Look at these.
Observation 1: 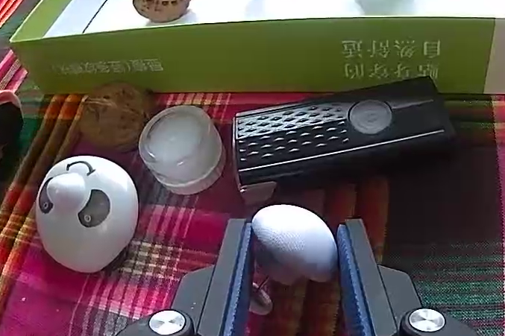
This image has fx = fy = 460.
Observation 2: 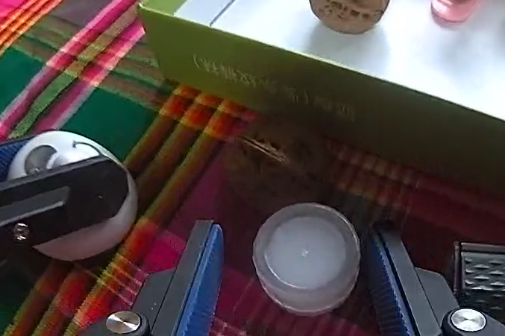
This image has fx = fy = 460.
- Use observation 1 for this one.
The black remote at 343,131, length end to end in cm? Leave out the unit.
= 6.6
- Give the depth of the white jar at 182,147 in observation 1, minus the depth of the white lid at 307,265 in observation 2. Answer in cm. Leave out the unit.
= 3.8
